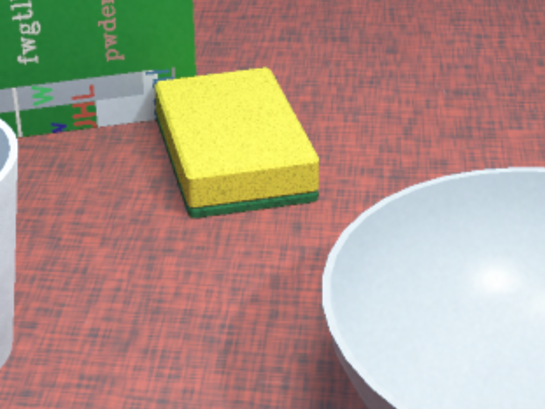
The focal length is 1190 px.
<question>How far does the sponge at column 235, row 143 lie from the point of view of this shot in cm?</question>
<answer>62.3</answer>
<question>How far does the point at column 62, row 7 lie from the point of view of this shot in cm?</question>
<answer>64.3</answer>
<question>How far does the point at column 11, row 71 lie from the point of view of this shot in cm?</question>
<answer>65.6</answer>
